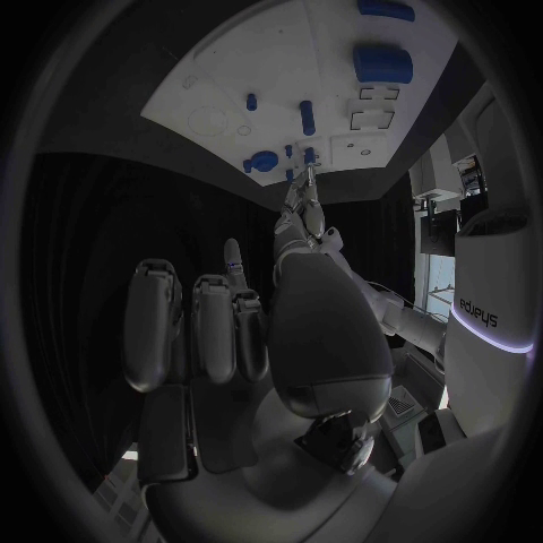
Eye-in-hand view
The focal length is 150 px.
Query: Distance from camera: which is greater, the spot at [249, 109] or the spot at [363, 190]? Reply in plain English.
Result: It's the spot at [363, 190].
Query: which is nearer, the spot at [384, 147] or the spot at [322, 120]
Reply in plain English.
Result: The spot at [322, 120] is nearer the lens.
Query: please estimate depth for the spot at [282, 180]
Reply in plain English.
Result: It's 44.0 cm away.
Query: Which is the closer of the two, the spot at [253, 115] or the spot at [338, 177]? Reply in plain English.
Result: I'd say the spot at [253, 115].
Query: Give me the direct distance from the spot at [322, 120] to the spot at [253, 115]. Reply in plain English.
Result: My estimate is 11.5 cm.
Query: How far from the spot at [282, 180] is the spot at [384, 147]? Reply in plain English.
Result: Around 29.4 cm.
